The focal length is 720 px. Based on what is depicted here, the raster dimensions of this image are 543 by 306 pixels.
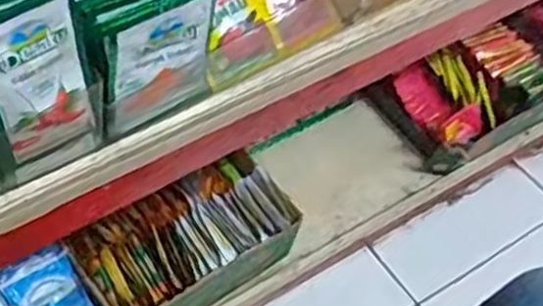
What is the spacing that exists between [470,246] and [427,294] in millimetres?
117

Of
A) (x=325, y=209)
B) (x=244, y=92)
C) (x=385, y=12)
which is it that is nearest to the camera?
(x=244, y=92)

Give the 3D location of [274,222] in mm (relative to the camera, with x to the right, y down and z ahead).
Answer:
(2, 80, 844)

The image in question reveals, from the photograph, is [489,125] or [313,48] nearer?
[313,48]

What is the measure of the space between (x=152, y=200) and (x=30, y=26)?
470mm

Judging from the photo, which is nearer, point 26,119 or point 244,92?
point 26,119

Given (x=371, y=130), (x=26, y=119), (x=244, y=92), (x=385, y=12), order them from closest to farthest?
1. (x=26, y=119)
2. (x=244, y=92)
3. (x=385, y=12)
4. (x=371, y=130)

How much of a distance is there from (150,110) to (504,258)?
2.528 feet

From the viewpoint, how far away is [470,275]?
1.065 metres

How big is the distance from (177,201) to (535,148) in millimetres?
625

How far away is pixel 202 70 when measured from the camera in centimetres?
48.0

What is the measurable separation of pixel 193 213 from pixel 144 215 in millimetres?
61

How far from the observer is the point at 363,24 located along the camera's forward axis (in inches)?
21.90

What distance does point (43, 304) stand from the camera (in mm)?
744

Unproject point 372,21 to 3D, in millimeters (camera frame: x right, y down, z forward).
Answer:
(75, -100, 561)

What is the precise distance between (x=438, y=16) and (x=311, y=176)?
1.410 feet

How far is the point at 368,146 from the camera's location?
105.3 cm

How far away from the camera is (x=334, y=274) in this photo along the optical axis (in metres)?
1.045

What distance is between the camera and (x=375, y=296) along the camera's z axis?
3.356 feet

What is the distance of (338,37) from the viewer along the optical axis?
1.799 ft

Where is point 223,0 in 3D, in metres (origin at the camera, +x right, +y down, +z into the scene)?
(-0.034, -0.106, 0.499)

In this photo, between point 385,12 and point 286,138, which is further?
point 286,138

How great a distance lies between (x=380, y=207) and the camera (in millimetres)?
986
